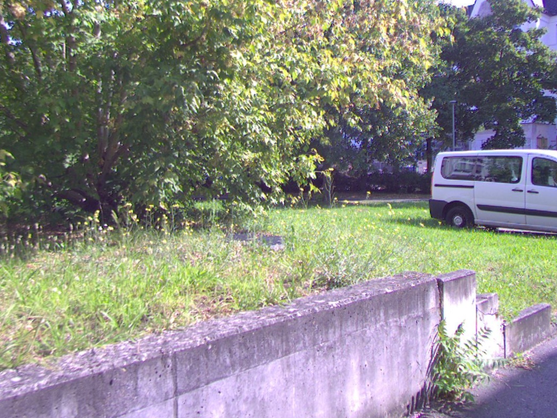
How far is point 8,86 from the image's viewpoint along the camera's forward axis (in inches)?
220

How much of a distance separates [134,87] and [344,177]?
2688 cm

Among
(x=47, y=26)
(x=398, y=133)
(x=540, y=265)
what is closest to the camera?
(x=47, y=26)

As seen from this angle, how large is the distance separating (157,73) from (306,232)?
6.74ft

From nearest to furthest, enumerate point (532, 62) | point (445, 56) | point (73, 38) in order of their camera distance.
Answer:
point (73, 38), point (532, 62), point (445, 56)

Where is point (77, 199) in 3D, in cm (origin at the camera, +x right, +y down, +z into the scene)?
(-254, -12, 647)

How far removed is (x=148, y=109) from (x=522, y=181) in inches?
378

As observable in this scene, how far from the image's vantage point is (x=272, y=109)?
676 centimetres

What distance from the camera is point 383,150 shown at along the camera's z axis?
1990 cm

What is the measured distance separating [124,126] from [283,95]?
2.20 metres

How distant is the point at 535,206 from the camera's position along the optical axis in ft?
37.7

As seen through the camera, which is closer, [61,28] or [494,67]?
[61,28]

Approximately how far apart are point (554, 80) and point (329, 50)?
2508 centimetres

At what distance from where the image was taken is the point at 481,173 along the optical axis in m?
12.5

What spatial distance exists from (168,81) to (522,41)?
28101 millimetres

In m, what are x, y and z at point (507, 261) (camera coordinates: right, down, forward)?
(3.02, 0.65, 7.30)

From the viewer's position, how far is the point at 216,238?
5.21 m

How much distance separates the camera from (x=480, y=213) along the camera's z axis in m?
12.5

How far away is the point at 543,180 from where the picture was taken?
11.5 metres

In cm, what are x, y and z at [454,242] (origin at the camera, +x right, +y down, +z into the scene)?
(275, 48, 856)

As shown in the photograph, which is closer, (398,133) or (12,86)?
(12,86)

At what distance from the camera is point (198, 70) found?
4.43 m
